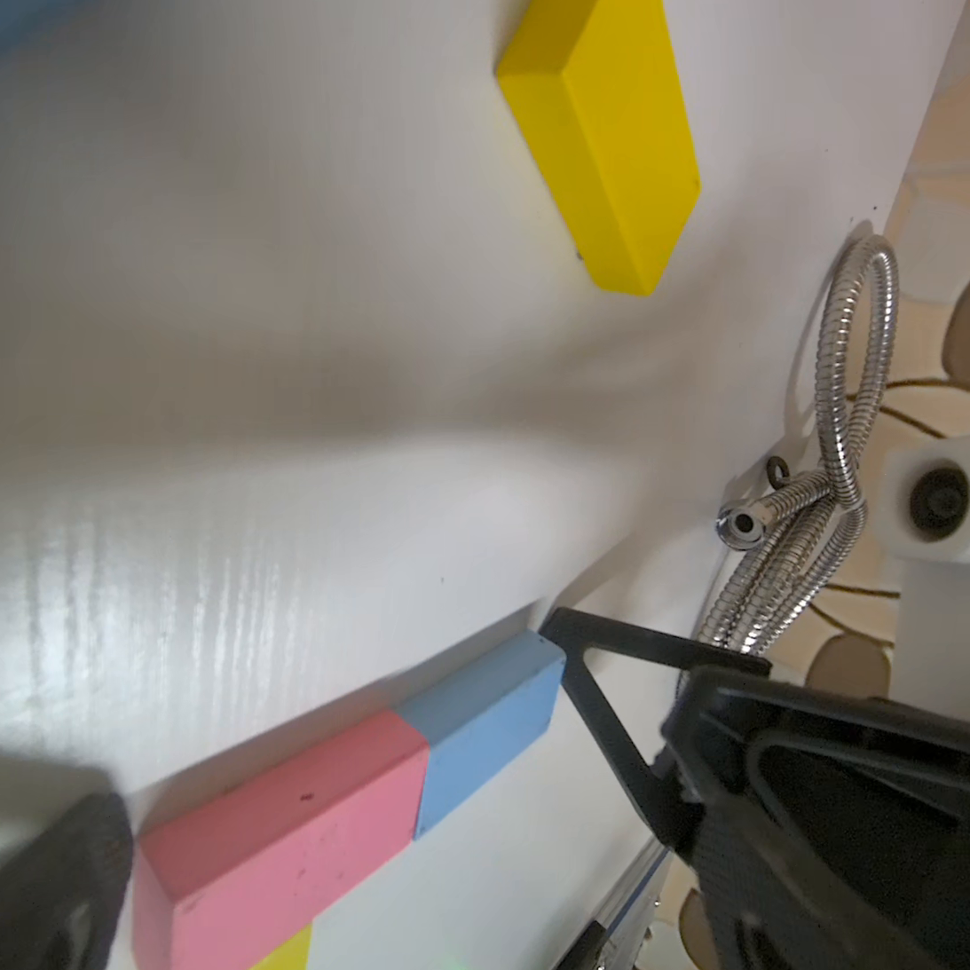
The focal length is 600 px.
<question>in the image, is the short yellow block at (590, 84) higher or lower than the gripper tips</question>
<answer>Higher</answer>
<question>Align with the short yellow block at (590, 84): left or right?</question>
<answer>Right</answer>
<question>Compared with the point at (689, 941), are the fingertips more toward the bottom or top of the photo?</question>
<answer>Top</answer>
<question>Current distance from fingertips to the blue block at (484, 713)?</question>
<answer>Roughly 5.6 cm</answer>
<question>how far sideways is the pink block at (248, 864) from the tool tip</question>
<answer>2.9 cm to the left</answer>
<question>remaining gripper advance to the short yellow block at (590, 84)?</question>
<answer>Roughly 6.2 cm</answer>
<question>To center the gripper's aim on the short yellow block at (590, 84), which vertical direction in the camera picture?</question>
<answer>Up</answer>
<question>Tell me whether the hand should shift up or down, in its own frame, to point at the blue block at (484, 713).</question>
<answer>Down</answer>
